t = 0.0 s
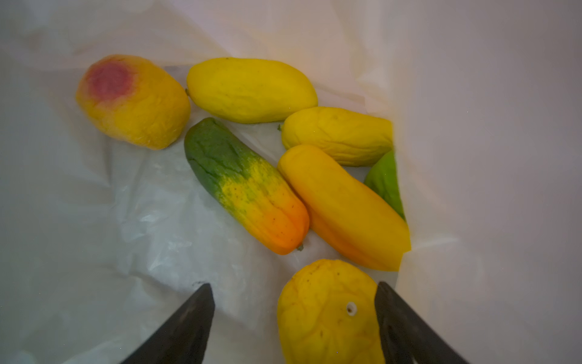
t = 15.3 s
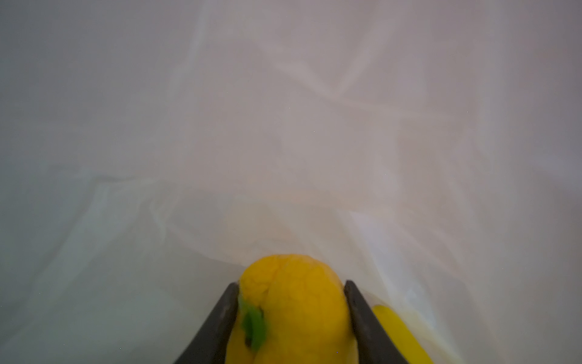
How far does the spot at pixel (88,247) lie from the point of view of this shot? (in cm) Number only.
13.4
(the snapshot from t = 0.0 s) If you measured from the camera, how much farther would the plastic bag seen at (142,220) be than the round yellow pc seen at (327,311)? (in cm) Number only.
5.1
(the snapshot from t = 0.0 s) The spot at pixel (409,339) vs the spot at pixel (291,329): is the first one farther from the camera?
no
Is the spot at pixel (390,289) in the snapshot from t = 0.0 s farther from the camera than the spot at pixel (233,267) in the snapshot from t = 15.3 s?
no
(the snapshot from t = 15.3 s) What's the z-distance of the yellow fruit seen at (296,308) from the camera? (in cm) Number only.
7.1
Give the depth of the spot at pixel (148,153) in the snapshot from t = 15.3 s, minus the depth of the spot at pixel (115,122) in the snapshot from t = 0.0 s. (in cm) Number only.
4.0
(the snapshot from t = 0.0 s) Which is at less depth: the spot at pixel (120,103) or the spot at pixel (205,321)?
spot at pixel (205,321)
